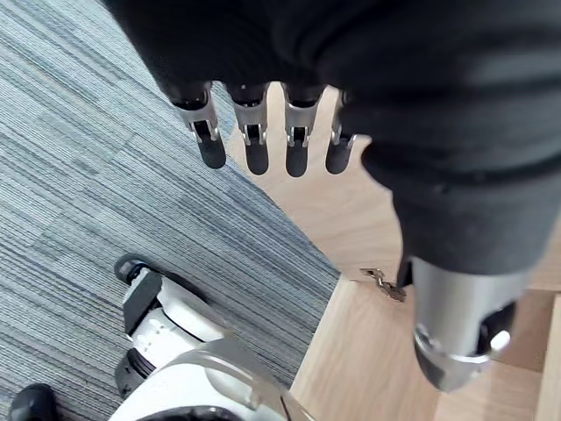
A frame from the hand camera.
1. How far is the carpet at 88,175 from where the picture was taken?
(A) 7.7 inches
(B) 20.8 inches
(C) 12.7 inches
B
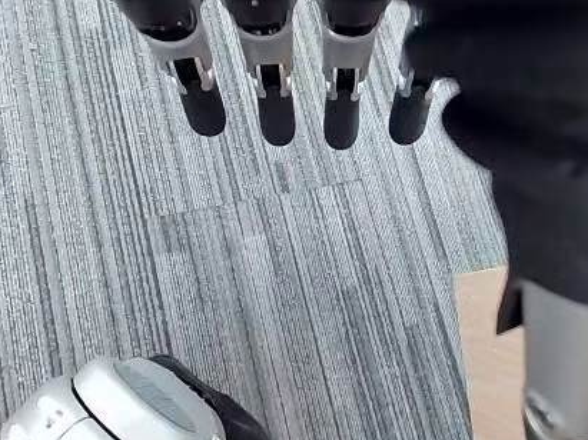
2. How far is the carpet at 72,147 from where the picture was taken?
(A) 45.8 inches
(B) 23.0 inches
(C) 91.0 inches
B
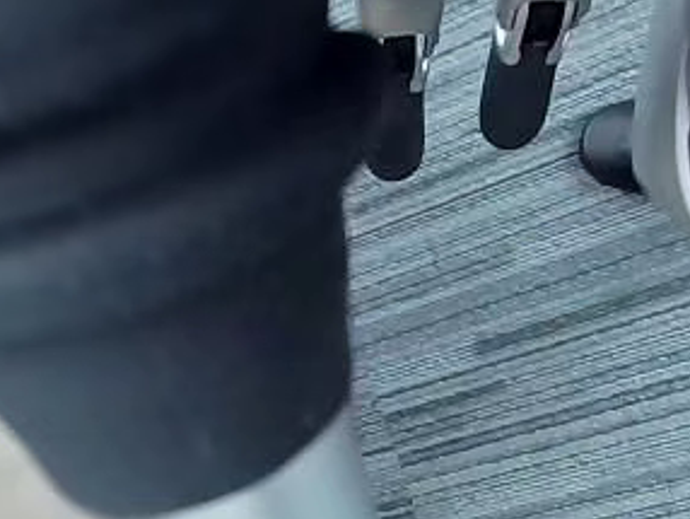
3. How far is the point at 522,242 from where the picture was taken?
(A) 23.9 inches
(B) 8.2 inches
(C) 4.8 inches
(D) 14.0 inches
A
